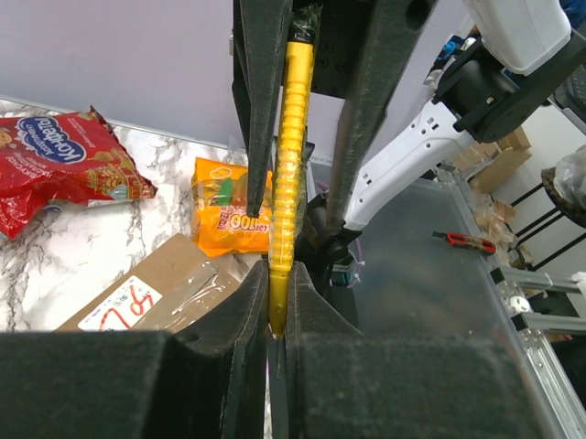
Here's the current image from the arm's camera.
which is nearer, the point at column 556, row 305 or the point at column 124, row 279
Reply in plain English. Going with the point at column 124, row 279.
How much farther from the camera is the point at column 429, row 227 than the point at column 50, row 191? Reply in plain English. By about 34.9 centimeters.
What's the front-to-back distance from the point at column 28, row 181 to the point at column 529, row 311, relative to the camera? Reply in plain English. 31.3 centimeters, approximately.
How far away from the viewer does the point at column 27, row 171 sit? Reply in plain English. I'd estimate 44.2 centimeters.
